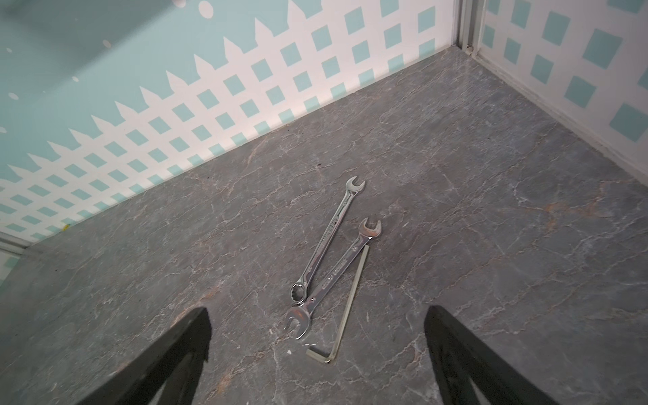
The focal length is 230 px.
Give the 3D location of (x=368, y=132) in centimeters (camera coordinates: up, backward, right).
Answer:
(9.1, -35.6, 7.8)

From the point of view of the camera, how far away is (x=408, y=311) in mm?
211

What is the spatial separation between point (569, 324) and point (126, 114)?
669 mm

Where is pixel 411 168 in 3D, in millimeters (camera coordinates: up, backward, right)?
(31, -292, 119)

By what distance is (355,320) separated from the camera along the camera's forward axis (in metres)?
0.222

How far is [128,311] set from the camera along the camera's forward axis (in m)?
0.342

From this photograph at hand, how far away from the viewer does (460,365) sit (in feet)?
0.245

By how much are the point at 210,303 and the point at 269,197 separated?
0.158 metres

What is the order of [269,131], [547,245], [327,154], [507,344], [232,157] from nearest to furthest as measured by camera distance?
[507,344], [547,245], [327,154], [232,157], [269,131]

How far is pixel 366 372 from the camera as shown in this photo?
0.649 feet

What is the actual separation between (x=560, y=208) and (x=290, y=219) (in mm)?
287

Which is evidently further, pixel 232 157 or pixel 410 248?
pixel 232 157

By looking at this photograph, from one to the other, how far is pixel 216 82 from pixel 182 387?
456 millimetres

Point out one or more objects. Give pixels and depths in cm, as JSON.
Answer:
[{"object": "bent steel hex key", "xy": [352, 301], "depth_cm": 23.0}]

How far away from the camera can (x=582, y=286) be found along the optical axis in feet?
0.580

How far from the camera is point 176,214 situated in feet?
1.411

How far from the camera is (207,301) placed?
29.9 cm

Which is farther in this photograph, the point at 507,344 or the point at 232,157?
the point at 232,157
